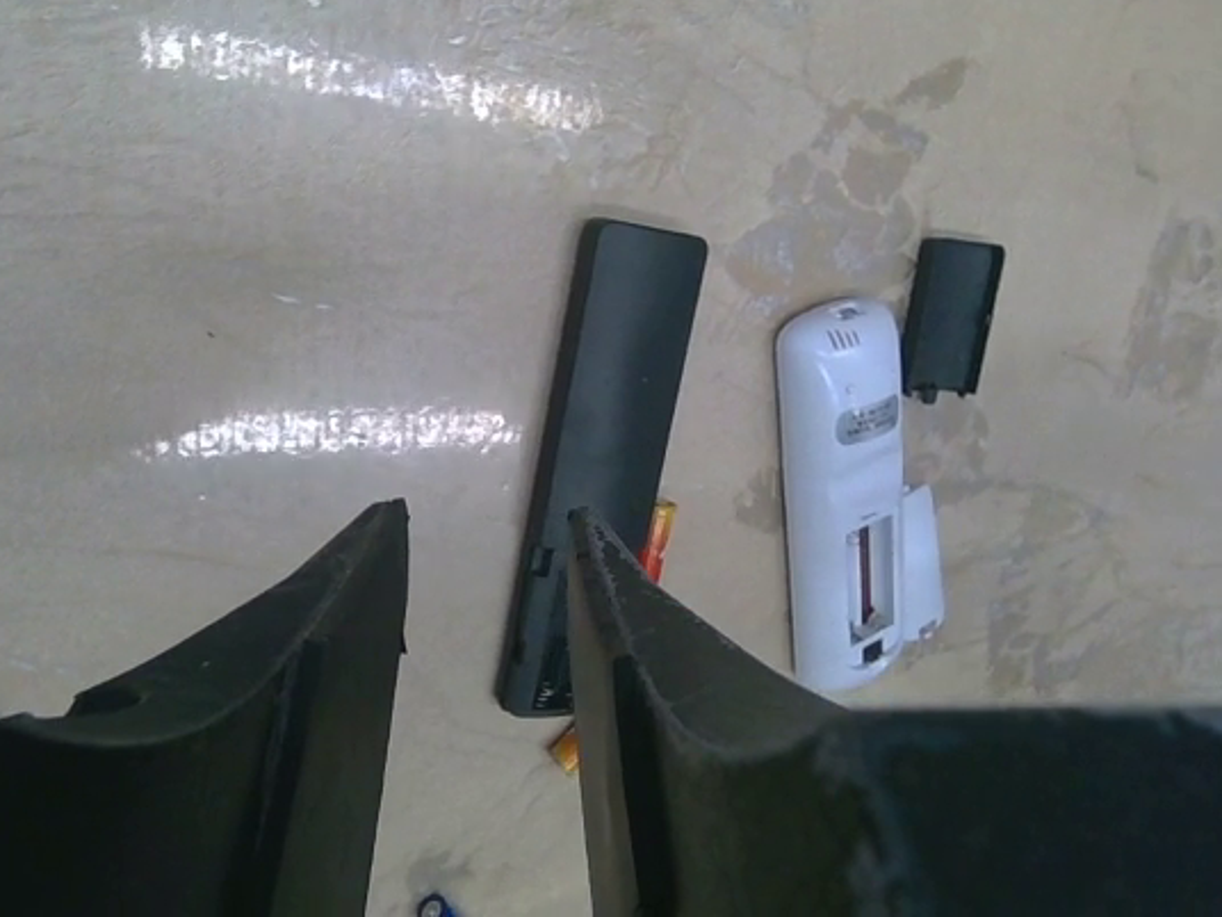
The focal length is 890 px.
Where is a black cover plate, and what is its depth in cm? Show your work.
Pixel: (954, 313)
Edges: (933, 402), (964, 240)
Apparent size = sqrt((964 - 933)^2 + (402 - 240)^2) = 165 px
Real size ≈ 5.9 cm
Distance from the camera = focal length * real size / apparent size = 890 * 5.9 / 165 = 31.8 cm
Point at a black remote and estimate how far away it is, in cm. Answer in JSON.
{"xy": [607, 439], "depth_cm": 25.3}
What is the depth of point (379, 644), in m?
0.115
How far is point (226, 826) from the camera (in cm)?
5.6
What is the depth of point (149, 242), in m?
0.198
